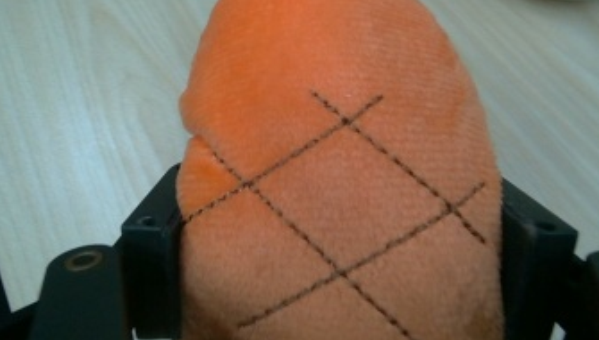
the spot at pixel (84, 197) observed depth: 5.8 inches
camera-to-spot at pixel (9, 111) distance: 6.1 inches
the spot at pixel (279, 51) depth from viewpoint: 2.8 inches
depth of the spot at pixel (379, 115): 2.7 inches
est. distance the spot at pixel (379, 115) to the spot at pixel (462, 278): 1.2 inches
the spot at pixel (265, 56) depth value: 2.8 inches
